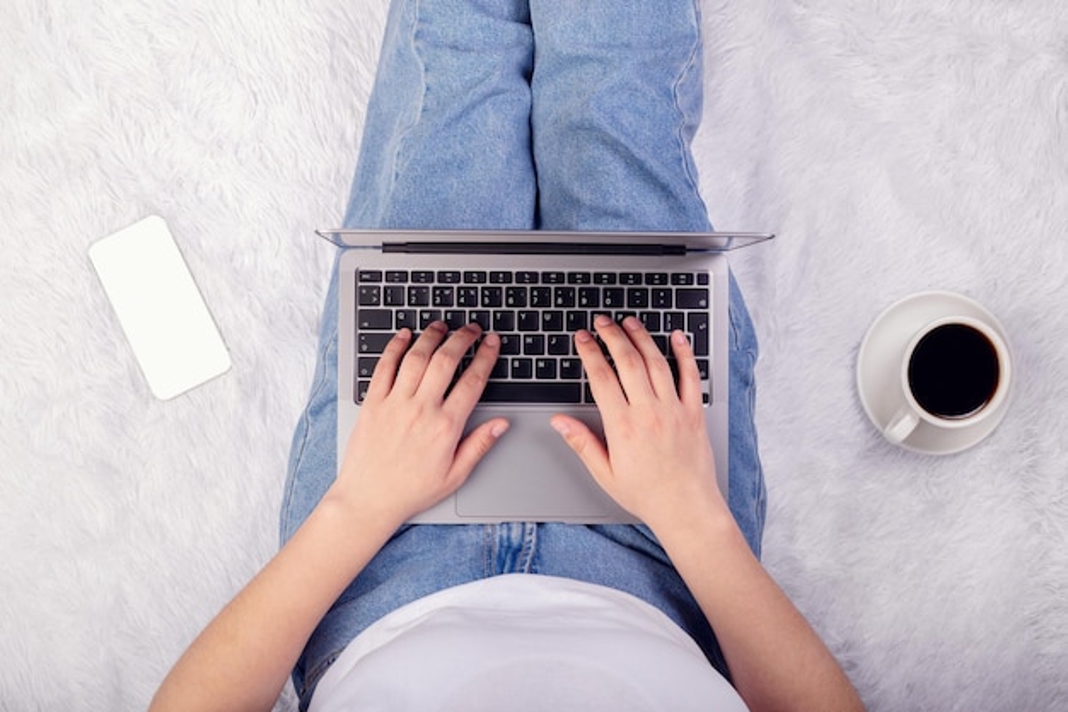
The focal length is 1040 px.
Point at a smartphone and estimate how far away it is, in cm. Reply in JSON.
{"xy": [159, 308], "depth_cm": 95.5}
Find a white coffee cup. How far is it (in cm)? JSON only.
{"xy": [951, 379], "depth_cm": 84.6}
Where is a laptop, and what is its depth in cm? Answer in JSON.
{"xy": [533, 342], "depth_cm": 77.9}
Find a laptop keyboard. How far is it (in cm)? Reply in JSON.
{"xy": [529, 318], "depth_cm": 77.7}
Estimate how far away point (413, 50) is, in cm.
85.7
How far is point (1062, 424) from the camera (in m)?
0.929
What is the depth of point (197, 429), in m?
0.950
